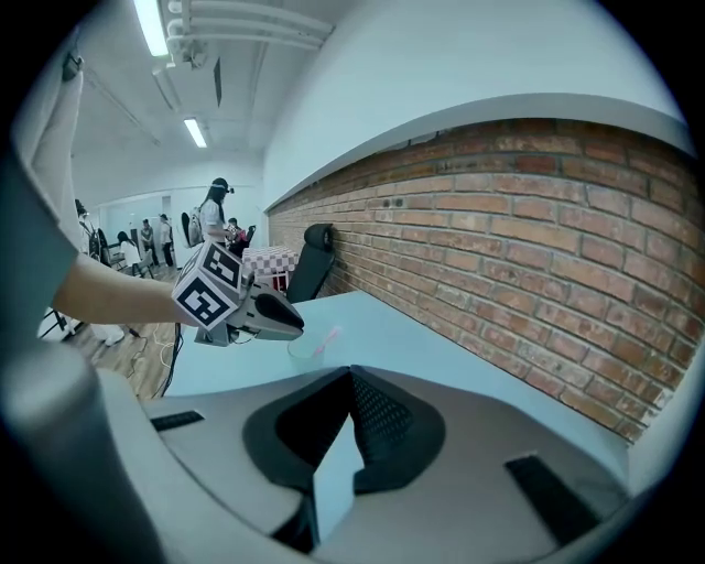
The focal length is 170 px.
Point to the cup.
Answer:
(302, 351)

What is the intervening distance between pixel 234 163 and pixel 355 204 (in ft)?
13.461

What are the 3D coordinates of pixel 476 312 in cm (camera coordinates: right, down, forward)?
(35.7, 9.4, 41.2)

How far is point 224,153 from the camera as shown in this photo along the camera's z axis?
2.637 meters

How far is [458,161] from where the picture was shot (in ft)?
1.242

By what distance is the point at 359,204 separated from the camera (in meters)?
0.793

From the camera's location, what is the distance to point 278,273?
169.0 centimetres

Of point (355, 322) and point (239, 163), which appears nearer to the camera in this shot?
point (355, 322)

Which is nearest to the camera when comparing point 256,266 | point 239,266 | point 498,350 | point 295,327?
point 239,266

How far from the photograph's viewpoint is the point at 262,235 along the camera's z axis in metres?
3.735

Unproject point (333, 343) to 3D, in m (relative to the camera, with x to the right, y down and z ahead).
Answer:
(-0.062, 0.193, 0.485)

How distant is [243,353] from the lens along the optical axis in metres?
0.400

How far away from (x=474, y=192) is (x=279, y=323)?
563 millimetres

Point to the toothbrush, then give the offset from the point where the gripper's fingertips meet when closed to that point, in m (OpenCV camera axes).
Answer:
(329, 337), offset (-0.068, 0.131, 0.402)

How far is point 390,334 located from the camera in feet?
1.742

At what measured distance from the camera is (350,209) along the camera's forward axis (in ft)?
2.821

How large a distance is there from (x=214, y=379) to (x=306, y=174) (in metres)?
1.186

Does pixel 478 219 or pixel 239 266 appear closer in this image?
pixel 239 266

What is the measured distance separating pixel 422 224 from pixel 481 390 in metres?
0.522
